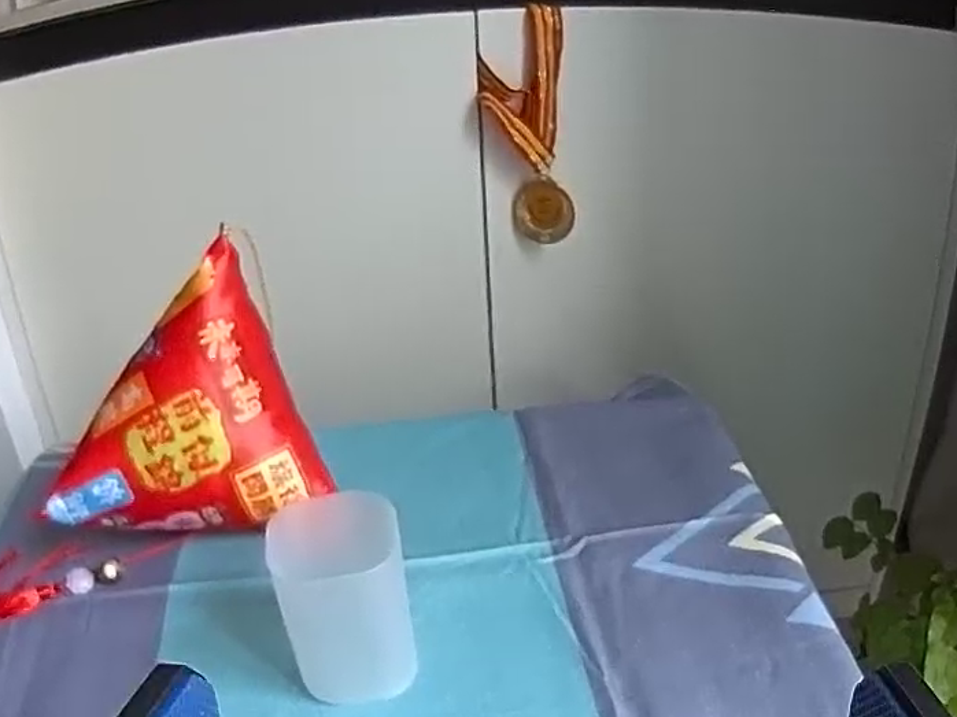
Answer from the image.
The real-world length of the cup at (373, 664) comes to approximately 11.2 cm.
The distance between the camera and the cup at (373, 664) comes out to 42.7 cm.
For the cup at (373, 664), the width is 6.5 cm.
